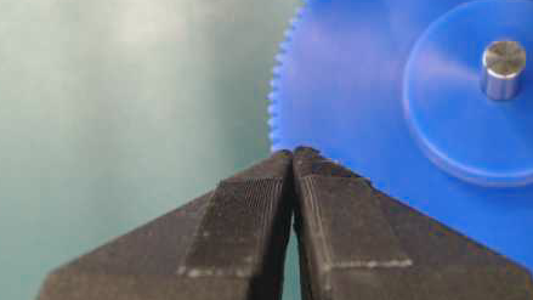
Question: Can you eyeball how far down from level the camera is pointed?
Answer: 67 degrees

